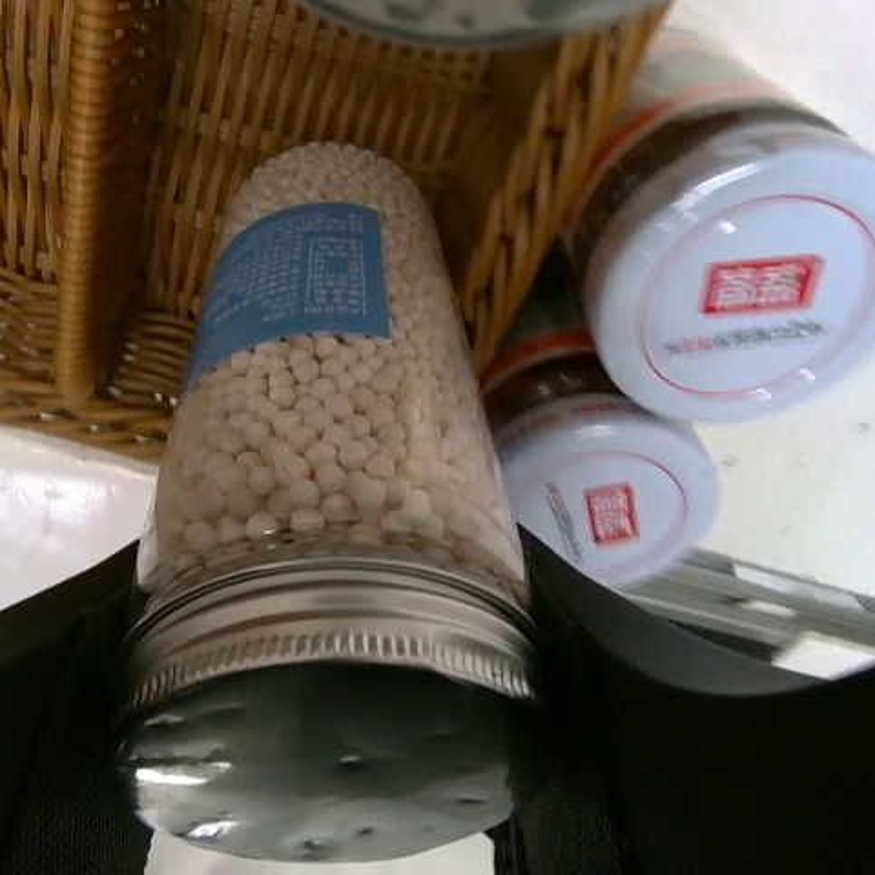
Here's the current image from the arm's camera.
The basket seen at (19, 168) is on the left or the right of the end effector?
Left.
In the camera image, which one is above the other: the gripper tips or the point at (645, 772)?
The gripper tips.
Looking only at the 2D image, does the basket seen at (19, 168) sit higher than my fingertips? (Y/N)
Y.
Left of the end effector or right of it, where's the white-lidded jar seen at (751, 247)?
Right.
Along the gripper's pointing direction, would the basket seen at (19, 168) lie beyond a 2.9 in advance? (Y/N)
Y.
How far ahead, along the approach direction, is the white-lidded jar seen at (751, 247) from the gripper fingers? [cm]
Approx. 3.0 cm.
